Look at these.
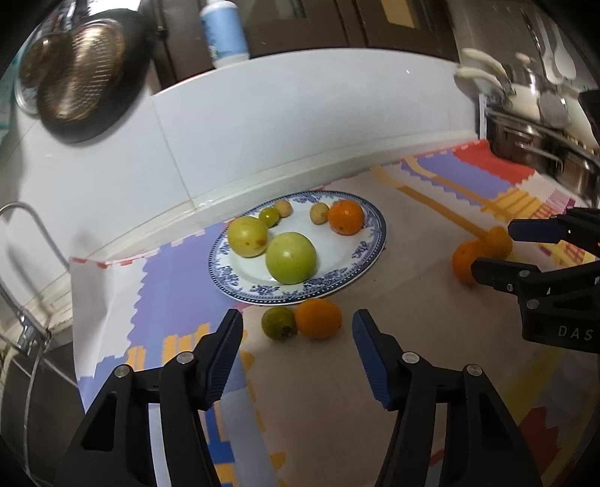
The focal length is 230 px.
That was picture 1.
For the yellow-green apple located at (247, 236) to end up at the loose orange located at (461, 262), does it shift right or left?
Right
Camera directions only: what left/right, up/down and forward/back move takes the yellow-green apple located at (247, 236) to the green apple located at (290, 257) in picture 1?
Right by 4.9 cm, down by 2.3 cm, back by 4.5 cm
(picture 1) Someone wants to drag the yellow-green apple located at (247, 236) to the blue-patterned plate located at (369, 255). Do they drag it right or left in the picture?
Right
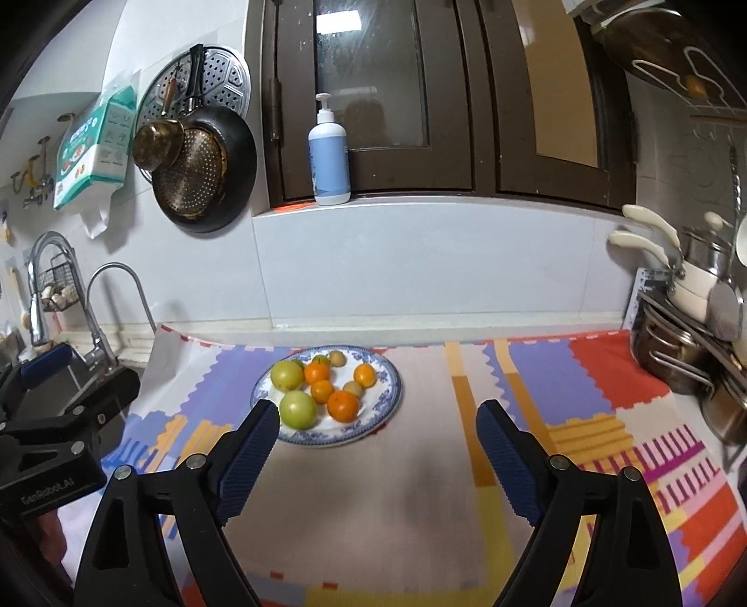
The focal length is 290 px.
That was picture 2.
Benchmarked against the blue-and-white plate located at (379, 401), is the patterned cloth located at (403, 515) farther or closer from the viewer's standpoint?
Closer
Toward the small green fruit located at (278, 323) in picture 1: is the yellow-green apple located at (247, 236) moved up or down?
Down
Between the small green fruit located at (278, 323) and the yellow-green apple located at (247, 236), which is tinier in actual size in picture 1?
The small green fruit
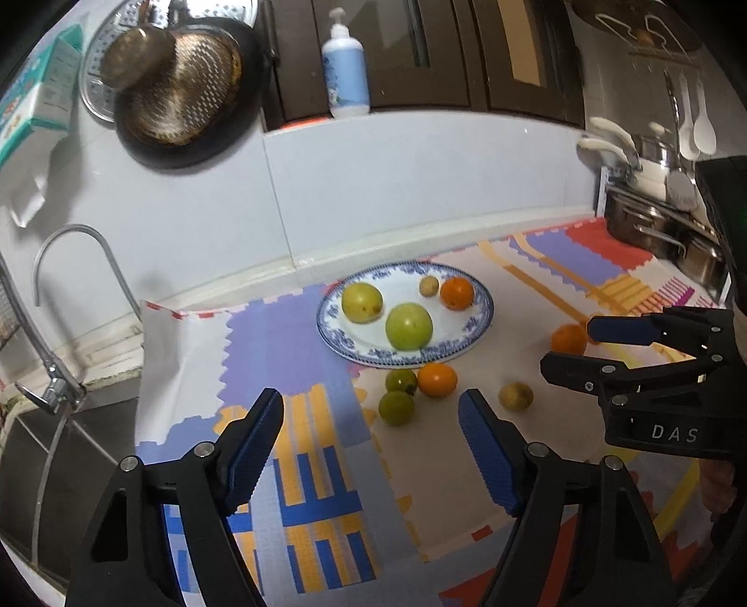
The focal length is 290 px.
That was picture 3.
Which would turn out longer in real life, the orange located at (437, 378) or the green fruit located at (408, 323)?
The green fruit
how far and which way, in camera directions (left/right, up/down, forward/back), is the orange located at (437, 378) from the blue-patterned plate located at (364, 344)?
Right by 6.3 cm, down by 2.2 cm, back by 7.4 cm
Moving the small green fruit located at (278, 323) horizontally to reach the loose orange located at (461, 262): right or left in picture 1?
Right
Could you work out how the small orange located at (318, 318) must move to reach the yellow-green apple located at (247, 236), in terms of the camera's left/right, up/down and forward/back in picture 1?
Left by 7.1 cm, up by 6.7 cm, forward by 8.8 cm
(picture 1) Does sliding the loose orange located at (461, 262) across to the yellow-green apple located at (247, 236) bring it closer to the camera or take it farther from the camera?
Farther
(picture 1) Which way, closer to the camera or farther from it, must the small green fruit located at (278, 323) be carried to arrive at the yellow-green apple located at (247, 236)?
Farther
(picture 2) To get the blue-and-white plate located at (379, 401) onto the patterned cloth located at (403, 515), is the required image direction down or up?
Down
